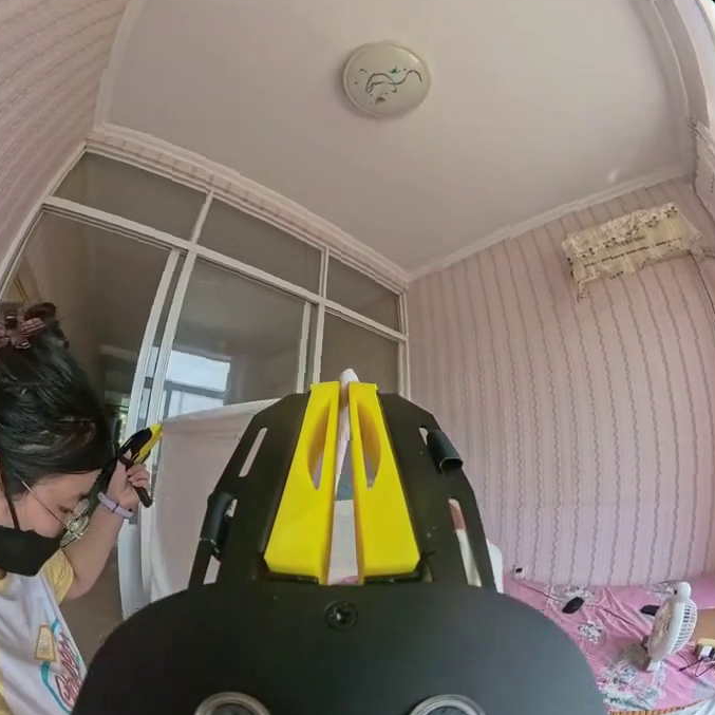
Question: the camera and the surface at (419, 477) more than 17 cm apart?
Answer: No.

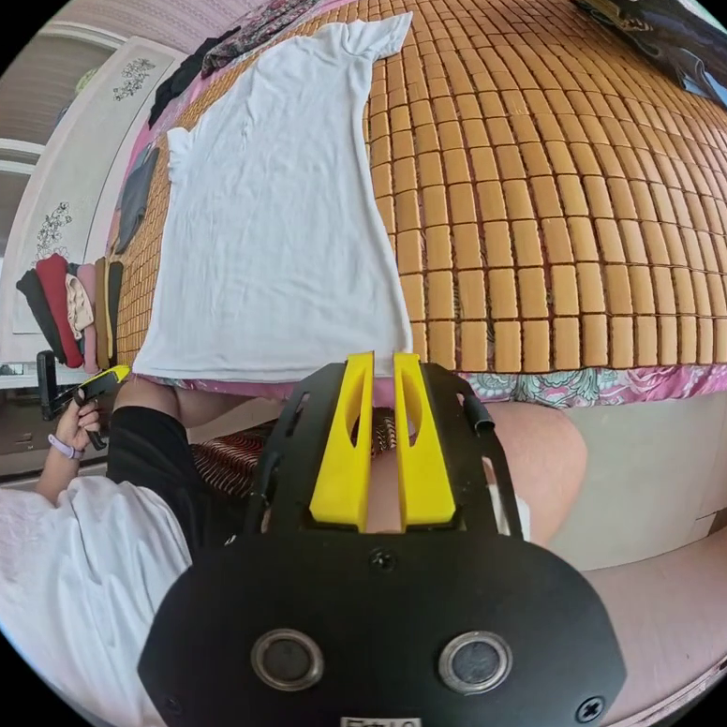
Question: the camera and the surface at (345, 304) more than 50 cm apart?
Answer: No.

